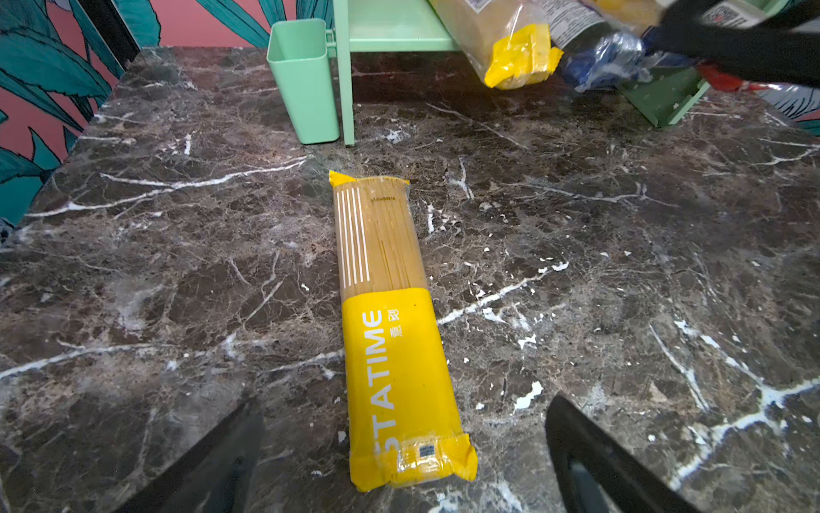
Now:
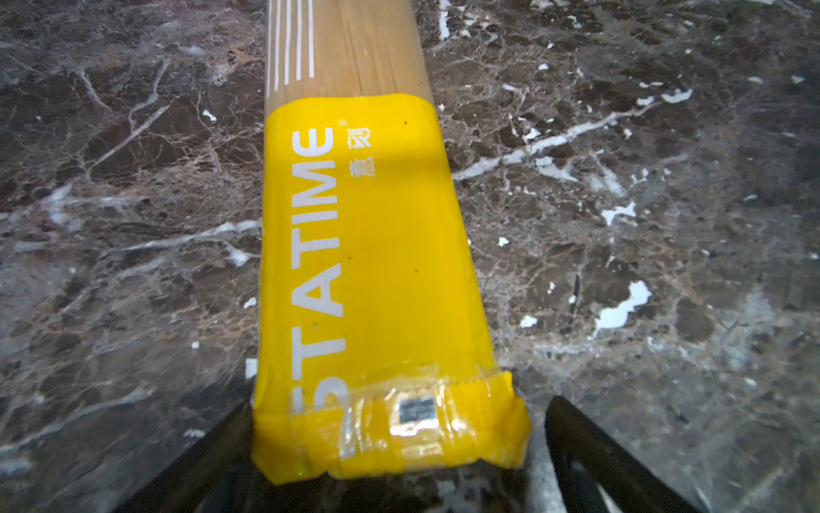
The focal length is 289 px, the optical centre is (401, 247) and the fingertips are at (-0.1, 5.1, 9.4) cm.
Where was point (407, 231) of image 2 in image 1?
[419, 365]
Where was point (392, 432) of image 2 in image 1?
[417, 460]
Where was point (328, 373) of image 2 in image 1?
[389, 435]
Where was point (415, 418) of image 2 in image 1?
[426, 454]
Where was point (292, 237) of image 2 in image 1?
[367, 371]
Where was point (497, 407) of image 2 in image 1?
[461, 450]
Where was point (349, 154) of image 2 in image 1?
[389, 324]
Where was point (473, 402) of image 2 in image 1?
[450, 447]
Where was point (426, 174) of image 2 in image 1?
[427, 334]
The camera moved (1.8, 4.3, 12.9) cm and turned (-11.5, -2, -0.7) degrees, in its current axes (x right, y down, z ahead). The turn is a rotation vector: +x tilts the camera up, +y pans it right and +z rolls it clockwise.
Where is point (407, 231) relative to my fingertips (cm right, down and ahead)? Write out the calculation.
Same point in image 1: (419, 365)
Lens distortion: small, but non-square pixels can throw off triangulation
Depth ≈ 9.9 cm
Right of the camera = (x − centre x) × depth ÷ focal length = (407 − 401) × 9.9 ÷ 289 = 0.2 cm
Down from the camera = (y − centre y) × depth ÷ focal length = (231 − 247) × 9.9 ÷ 289 = -0.5 cm
Offset = (right, down, depth) − fingertips = (0.2, -0.5, 9.9) − (-0.1, 5.1, 9.4) = (0.3, -5.6, 0.5) cm
Would the fingertips close on that exact spot? no
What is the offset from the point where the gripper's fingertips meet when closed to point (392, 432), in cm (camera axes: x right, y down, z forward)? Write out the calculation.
Same point in image 1: (417, 460)
Lens distortion: small, but non-square pixels can throw off triangulation
Depth ≈ 7.5 cm
Right of the camera ≈ -0.2 cm
Down from the camera ≈ 4.5 cm
Offset = (right, down, depth) − fingertips = (-0.2, 4.5, 7.5) − (-0.1, 5.1, 9.4) = (-0.1, -0.6, -1.9) cm
Would the fingertips close on that exact spot? maybe
